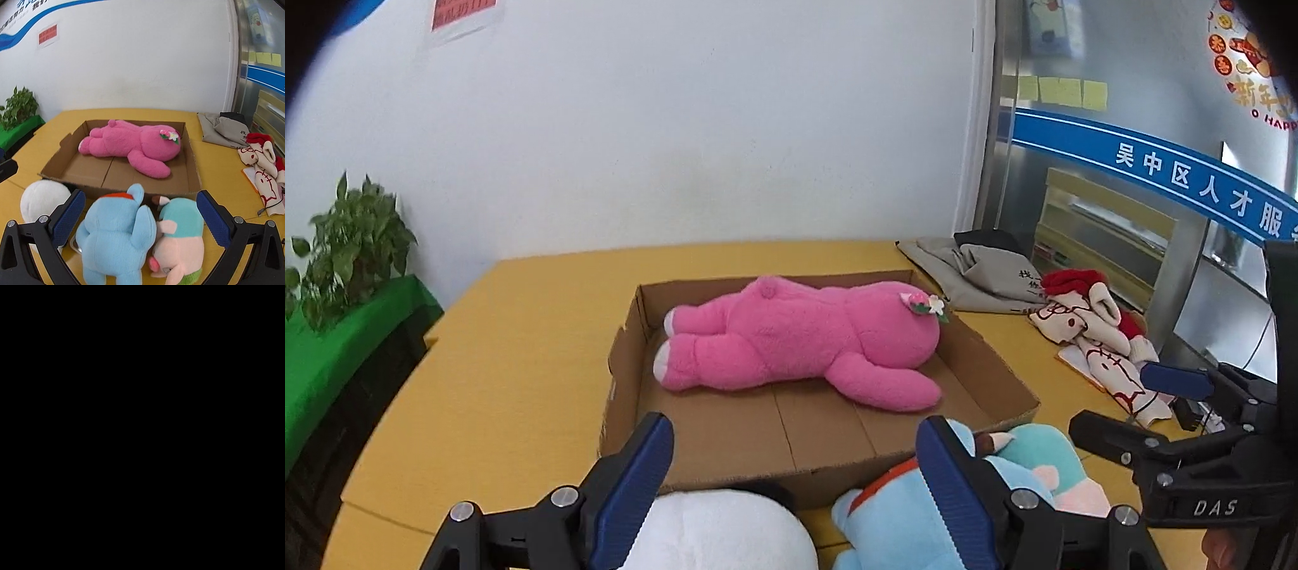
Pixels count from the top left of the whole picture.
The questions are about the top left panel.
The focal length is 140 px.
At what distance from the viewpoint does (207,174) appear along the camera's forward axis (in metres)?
0.41

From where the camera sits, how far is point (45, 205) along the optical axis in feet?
0.64

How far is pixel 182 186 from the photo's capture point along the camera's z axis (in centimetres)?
36.4

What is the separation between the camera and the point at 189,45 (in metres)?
0.66

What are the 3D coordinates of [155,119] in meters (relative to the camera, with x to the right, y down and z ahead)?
(0.077, -0.138, 0.783)

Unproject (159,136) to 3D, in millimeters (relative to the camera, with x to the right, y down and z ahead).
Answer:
(52, -17, 402)

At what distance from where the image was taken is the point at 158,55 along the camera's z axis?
2.399ft

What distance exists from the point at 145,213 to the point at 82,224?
0.15 meters

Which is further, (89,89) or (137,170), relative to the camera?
(89,89)

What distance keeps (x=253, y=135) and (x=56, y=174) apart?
79.8 centimetres

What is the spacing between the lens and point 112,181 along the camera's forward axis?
1.271 ft

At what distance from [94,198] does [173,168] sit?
264 mm

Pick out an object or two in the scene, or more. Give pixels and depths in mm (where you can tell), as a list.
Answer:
- teal hood [178,232]: 183 mm
- white plush [43,201]: 197 mm
- shallow cardboard box [70,151]: 466 mm
- folded grey bag [221,129]: 561 mm
- red-and-cream plush [263,160]
- light blue plush [114,232]: 182 mm

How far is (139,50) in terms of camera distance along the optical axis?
72.4cm

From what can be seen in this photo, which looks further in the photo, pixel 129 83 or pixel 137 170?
pixel 129 83

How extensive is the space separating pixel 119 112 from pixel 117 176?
1.867 feet

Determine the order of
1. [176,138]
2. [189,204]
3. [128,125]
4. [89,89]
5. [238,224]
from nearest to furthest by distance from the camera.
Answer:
[238,224], [189,204], [176,138], [128,125], [89,89]

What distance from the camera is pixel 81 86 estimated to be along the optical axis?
891 millimetres
